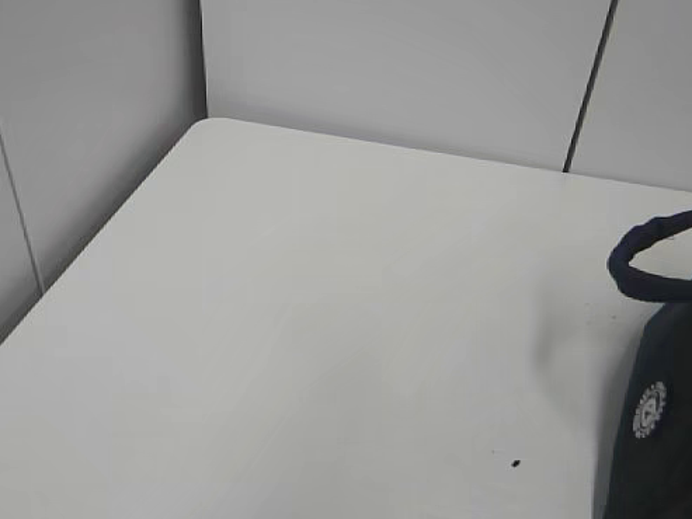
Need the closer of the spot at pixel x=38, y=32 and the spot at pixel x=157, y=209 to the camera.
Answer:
The spot at pixel x=38, y=32
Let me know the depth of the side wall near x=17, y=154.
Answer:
53.8 centimetres
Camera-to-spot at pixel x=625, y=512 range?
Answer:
40.6 centimetres
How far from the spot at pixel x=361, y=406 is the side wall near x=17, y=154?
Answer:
31.9 centimetres
